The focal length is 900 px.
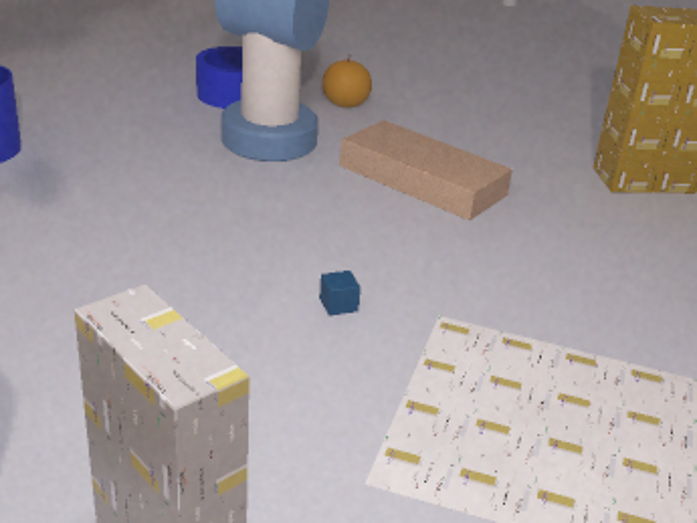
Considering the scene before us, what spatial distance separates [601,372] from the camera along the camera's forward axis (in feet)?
2.385

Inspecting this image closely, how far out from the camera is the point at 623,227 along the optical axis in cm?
94.0

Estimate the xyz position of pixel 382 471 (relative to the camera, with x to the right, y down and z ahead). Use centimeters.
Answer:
(2.4, 14.4, 61.9)

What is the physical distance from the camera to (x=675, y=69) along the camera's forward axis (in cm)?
93.2

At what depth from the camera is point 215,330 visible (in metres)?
0.742

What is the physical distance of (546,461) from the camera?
0.637 metres

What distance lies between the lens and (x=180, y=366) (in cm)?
41.3

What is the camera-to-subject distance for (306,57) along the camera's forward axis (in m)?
1.302

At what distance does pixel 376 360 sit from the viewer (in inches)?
28.43

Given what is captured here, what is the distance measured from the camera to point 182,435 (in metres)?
0.400
